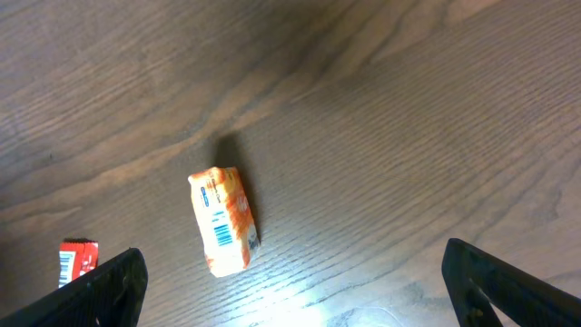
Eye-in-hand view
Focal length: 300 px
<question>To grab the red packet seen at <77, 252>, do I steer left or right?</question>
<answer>left</answer>
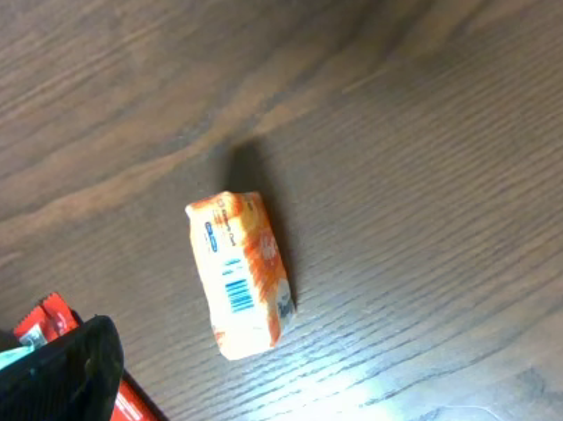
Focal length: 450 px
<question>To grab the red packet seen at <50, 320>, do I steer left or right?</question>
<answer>left</answer>
